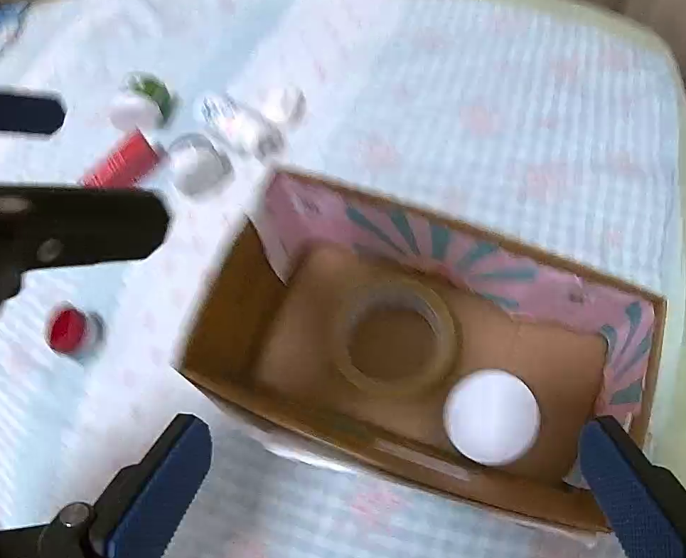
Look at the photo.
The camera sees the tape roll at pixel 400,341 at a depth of 14 inches.
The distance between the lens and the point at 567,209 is 15 inches.
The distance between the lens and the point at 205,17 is 23 inches.
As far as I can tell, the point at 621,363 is 11 inches from the camera.
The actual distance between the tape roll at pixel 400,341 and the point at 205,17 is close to 23 inches.
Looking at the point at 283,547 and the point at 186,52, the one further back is the point at 186,52.
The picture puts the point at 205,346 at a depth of 12 inches.
